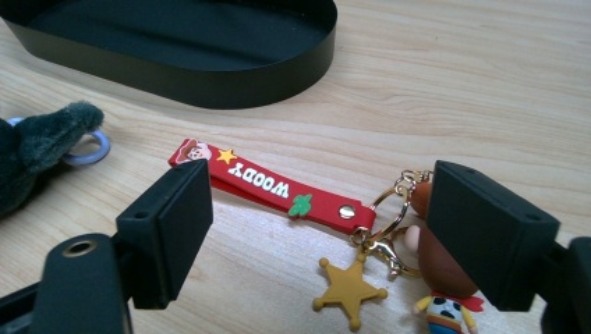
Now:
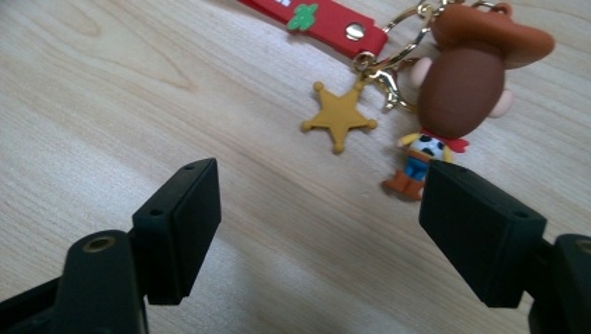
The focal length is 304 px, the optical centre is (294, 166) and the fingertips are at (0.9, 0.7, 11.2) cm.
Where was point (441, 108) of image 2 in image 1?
[444, 268]
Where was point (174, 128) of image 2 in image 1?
[182, 322]
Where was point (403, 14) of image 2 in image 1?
[383, 194]
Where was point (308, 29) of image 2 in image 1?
[307, 214]
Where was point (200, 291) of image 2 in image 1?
out of view
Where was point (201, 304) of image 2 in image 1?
out of view
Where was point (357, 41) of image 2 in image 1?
[350, 219]
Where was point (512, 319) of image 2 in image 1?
out of view
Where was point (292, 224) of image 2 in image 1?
out of view
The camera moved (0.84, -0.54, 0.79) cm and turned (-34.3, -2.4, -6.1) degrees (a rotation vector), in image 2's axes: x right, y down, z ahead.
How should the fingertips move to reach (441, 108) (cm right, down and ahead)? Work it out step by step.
Match in image 1: (444, 268)
Lens distortion: small
Without the rotation = (444, 268) rotated by (34.3, 2.4, 6.1) degrees = (454, 97)
Parallax in x = 454 − 441 = 13 px
Pixels from centre = 454 − 294 = 160 px
Depth = (focal length × move right − pixels from centre × move ahead) ÷ parallax = (304 × 0.84 − 160 × 0.79) ÷ 13 = (255.36 − 126.4) ÷ 13 = 128.96 ÷ 13 = 9.9 cm
Right of the camera = (x − centre x) × depth ÷ focal length = (441 − 294) × 9.9 ÷ 304 = 4.8 cm
Down from the camera = (y − centre y) × depth ÷ focal length = (108 − 166) × 9.9 ÷ 304 = -1.9 cm
From the fingertips = (right, down, depth) − fingertips = (4.8, -1.9, 9.9) − (0.9, 0.7, 11.2) = (3.9, -2.6, -1.3) cm
Would closing now pinch that exact spot? no
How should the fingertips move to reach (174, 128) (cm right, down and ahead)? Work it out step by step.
Match in image 1: (182, 322)
Lens distortion: small
Without the rotation = (182, 322) rotated by (34.3, 2.4, 6.1) degrees = (201, 117)
Parallax in x = 201 − 174 = 27 px
Pixels from centre = 201 − 294 = -93 px
Depth = (focal length × move right − pixels from centre × move ahead) ÷ parallax = (304 × 0.84 − (-93) × 0.79) ÷ 27 = (255.36 − (-73.47)) ÷ 27 = 328.83 ÷ 27 = 12.2 cm
Right of the camera = (x − centre x) × depth ÷ focal length = (174 − 294) × 12.2 ÷ 304 = -4.8 cm
Down from the camera = (y − centre y) × depth ÷ focal length = (128 − 166) × 12.2 ÷ 304 = -1.5 cm
From the fingertips = (right, down, depth) − fingertips = (-4.8, -1.5, 12.2) − (0.9, 0.7, 11.2) = (-5.7, -2.2, 1.0) cm
Would closing now pinch that exact spot? no
